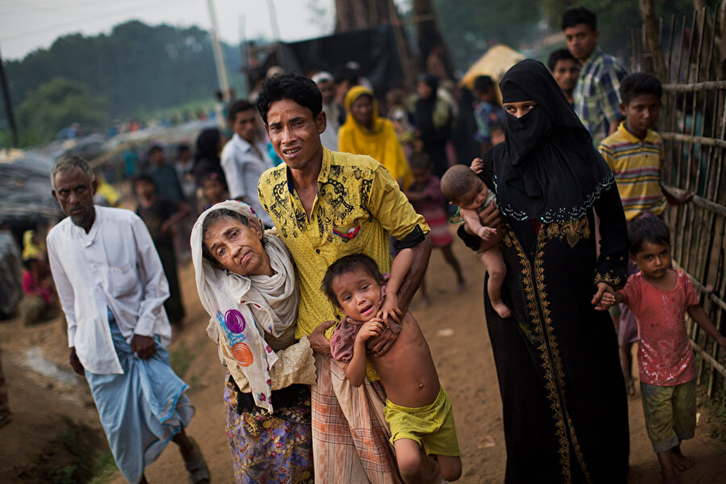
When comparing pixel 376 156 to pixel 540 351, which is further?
pixel 376 156

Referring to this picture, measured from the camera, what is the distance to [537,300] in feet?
9.42

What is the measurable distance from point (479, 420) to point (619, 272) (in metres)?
2.13

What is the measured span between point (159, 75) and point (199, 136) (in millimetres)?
78832

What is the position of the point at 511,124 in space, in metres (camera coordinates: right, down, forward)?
(0.71, -0.56, 2.82)

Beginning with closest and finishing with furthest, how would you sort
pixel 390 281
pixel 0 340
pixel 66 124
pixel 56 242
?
pixel 390 281 < pixel 56 242 < pixel 0 340 < pixel 66 124

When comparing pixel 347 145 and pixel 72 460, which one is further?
pixel 347 145

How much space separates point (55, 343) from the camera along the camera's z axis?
8.95m

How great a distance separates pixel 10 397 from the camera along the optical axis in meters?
5.97

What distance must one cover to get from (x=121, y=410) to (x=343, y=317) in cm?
193

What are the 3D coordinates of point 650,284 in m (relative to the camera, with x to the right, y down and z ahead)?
(1.50, 0.22, 3.11)

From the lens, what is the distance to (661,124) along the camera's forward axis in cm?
504

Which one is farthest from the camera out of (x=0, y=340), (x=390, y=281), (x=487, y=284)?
(x=0, y=340)

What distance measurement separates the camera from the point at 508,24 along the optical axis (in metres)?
43.7

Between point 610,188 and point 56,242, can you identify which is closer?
point 610,188

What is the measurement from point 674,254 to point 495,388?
1.78 meters

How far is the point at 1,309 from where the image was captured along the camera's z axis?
11672 mm

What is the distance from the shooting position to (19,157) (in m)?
18.0

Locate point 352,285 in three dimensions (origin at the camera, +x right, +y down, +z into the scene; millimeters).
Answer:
(-42, 181, 2465)

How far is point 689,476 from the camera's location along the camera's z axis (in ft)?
10.6

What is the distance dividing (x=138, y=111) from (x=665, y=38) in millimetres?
69353

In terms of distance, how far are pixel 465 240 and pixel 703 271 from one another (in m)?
2.10

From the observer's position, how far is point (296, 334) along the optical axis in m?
2.70
